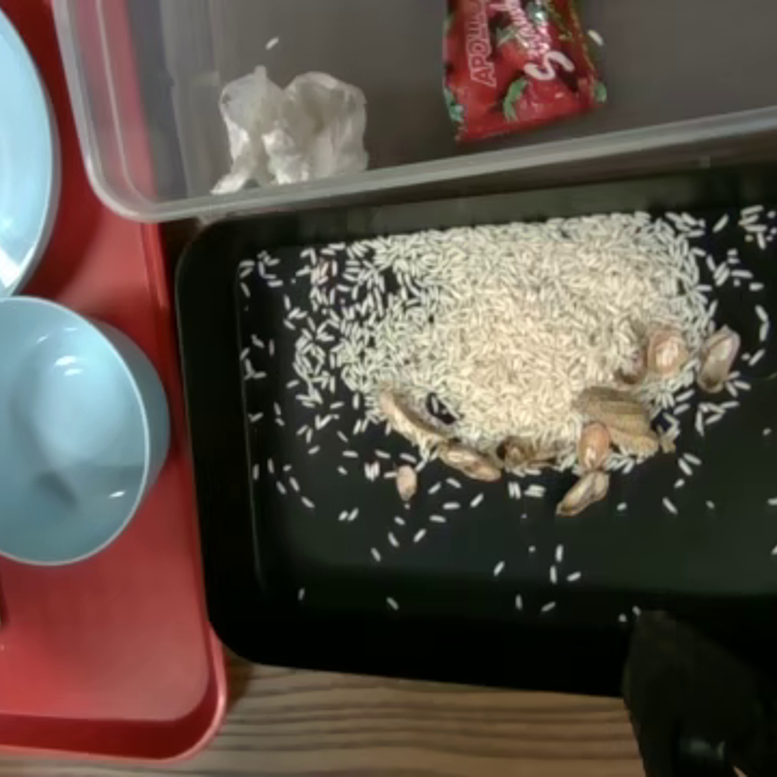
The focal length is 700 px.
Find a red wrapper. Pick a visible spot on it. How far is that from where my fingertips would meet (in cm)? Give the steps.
Where the fingertips would meet: pixel (287, 643), depth ≈ 9.5 cm
Red wrapper: pixel (523, 83), depth ≈ 25.7 cm
Forward = object depth - fingertip depth = 25.7 - 9.5 = 16.2 cm
Right of the fingertips ≈ 8.7 cm
Down from the fingertips ≈ -14.7 cm
Distance = √(forward² + right² + down²) = √(16.2² + 8.7² + (-14.7)²) = 23.5 cm
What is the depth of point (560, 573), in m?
0.291
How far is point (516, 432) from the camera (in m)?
0.284
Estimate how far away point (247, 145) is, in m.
0.217
